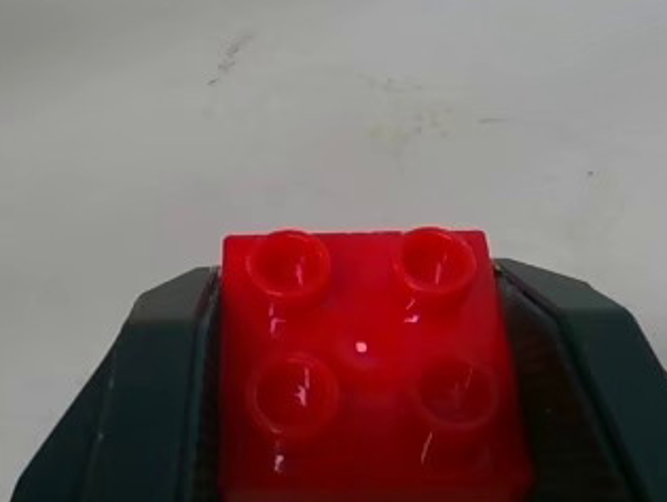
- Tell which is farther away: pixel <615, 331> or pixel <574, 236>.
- pixel <574, 236>
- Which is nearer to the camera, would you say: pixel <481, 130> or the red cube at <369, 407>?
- the red cube at <369, 407>
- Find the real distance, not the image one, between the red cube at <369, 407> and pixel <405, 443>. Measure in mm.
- about 5 millimeters
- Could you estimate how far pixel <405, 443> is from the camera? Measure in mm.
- about 79 millimeters
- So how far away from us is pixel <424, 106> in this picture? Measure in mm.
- about 159 millimeters
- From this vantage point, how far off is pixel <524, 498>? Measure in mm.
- about 82 millimeters
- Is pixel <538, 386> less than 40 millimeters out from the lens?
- no
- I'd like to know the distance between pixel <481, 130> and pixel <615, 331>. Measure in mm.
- about 87 millimeters
